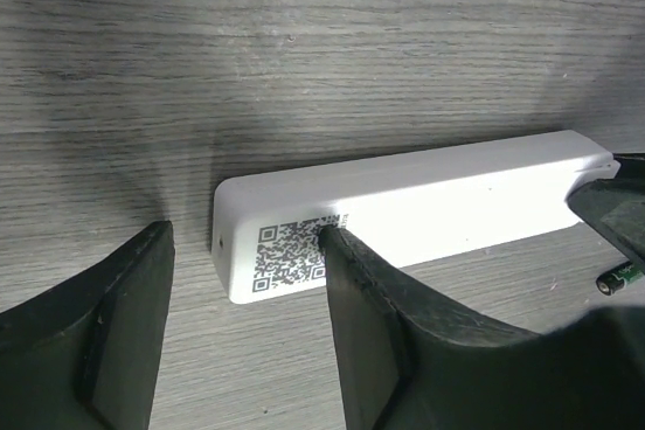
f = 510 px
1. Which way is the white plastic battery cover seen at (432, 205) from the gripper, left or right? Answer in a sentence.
In the photo, the white plastic battery cover seen at (432, 205) is found to the right of the gripper.
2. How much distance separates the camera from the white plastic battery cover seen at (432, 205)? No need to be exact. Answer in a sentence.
The white plastic battery cover seen at (432, 205) sits 16 centimetres from the camera.
